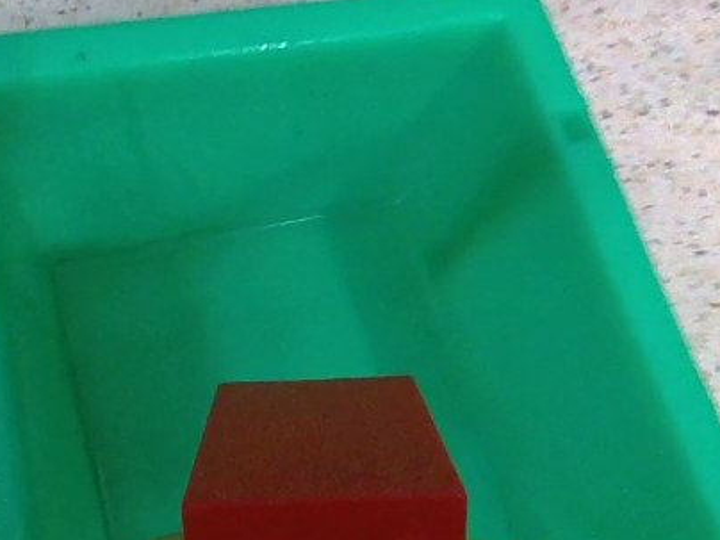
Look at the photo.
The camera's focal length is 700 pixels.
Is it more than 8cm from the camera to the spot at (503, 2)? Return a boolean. True
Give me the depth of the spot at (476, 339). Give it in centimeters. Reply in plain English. Looking through the camera, the spot at (476, 339) is about 17.9cm away.
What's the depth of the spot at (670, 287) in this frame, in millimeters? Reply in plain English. The distance from the camera to the spot at (670, 287) is 220mm.
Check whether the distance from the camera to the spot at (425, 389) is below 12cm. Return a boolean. False
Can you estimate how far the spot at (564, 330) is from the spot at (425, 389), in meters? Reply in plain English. Straight-line distance, the spot at (425, 389) to the spot at (564, 330): 0.055m.
